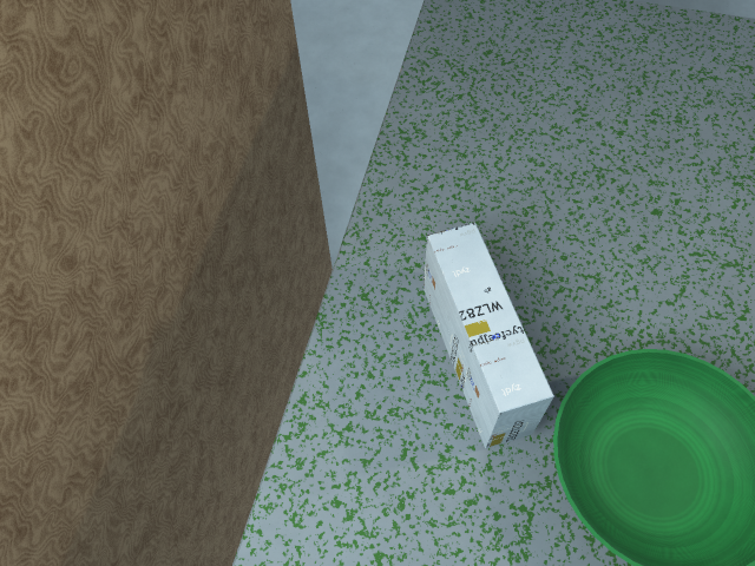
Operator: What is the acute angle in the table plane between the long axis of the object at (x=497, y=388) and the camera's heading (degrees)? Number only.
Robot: 15
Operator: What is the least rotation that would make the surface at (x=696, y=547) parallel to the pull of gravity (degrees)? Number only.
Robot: 51
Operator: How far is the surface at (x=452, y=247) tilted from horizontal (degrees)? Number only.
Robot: 0
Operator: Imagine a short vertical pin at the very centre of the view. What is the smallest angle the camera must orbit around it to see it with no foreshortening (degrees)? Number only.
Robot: 60
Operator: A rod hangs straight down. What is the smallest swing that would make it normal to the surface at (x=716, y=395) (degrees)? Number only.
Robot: 56
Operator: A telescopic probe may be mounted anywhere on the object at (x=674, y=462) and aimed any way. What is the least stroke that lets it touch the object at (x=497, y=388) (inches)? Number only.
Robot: 0.4
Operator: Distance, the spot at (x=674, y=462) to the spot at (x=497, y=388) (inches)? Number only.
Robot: 7.0
